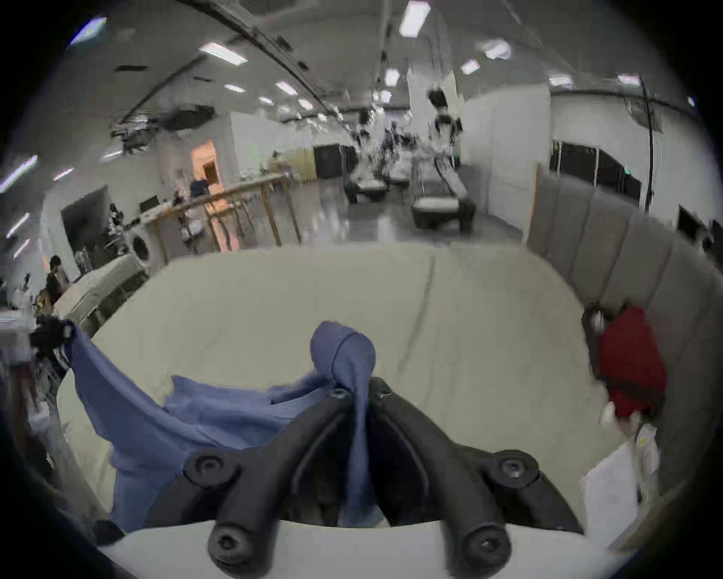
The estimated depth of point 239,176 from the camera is 5352 millimetres.
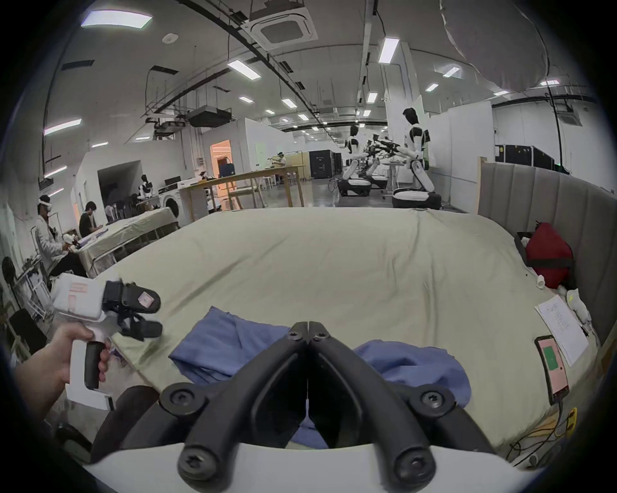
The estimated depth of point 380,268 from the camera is 454 millimetres.
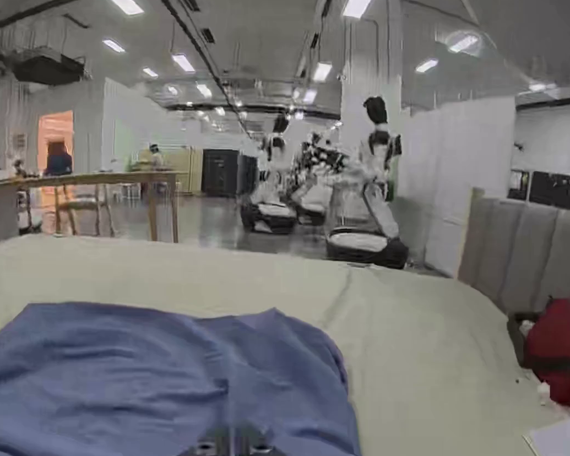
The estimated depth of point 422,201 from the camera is 3404 millimetres.
